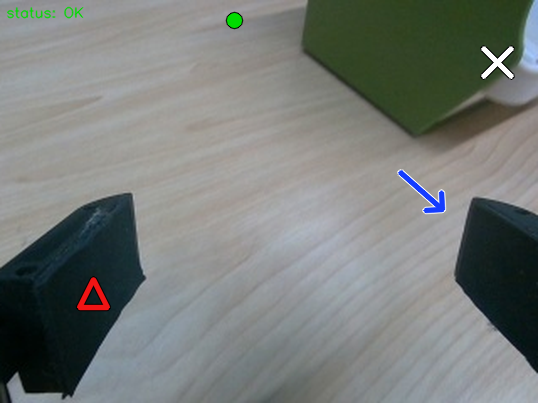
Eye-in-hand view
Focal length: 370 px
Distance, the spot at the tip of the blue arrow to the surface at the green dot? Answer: Approx. 22.9 centimeters
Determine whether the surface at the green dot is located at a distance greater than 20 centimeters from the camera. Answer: Yes
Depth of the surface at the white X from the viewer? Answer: Approx. 16.9 centimeters
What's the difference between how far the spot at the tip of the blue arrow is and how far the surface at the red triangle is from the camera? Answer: Approx. 11.6 centimeters
